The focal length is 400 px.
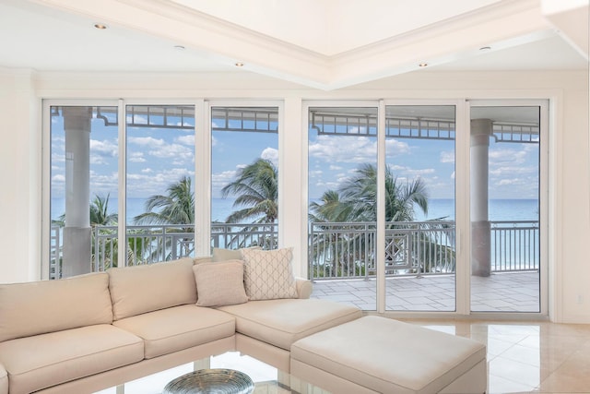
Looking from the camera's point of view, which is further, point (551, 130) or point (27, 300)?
point (551, 130)

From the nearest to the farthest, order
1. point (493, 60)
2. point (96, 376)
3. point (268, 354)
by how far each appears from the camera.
point (96, 376) → point (268, 354) → point (493, 60)

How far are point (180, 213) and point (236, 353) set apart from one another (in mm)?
2316

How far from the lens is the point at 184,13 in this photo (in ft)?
9.74

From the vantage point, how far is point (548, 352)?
3.48 m

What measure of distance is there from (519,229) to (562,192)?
58 centimetres

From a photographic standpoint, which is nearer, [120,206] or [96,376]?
[96,376]

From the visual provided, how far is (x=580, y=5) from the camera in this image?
49.3 inches

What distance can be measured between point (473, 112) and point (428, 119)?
1.66 feet

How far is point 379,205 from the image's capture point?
4.54 metres

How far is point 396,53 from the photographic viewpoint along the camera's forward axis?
3512mm

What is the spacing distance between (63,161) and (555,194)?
5.53 meters

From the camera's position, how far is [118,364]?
2.53 m

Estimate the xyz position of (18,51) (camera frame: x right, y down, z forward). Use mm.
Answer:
(-2673, -1410, 3869)

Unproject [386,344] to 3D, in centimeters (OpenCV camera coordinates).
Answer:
(58, 93, 252)

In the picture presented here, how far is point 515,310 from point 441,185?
63.9 inches

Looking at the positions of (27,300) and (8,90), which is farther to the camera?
(8,90)

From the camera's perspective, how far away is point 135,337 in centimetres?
269

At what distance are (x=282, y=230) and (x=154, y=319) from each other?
187 cm

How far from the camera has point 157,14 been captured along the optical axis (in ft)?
9.40

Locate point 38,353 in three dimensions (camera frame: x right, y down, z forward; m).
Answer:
(-1.51, 0.92, 2.35)

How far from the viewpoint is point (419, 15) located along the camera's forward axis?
3229 mm

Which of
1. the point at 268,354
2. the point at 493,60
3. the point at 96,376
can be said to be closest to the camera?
the point at 96,376
